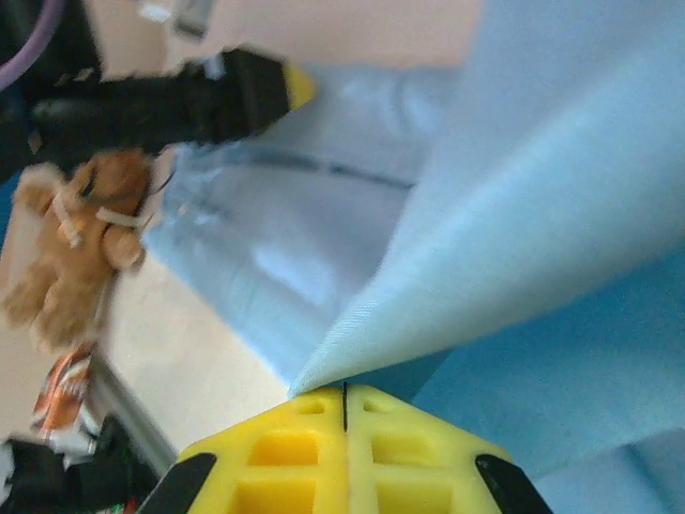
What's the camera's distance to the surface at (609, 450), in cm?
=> 19.4 cm
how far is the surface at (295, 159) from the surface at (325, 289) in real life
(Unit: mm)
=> 123 mm
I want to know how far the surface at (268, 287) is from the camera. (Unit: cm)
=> 38.4 cm
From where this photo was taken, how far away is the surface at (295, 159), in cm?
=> 37.4 cm
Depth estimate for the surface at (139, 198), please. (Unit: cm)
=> 60.1 cm
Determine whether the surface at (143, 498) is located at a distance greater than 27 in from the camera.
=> no
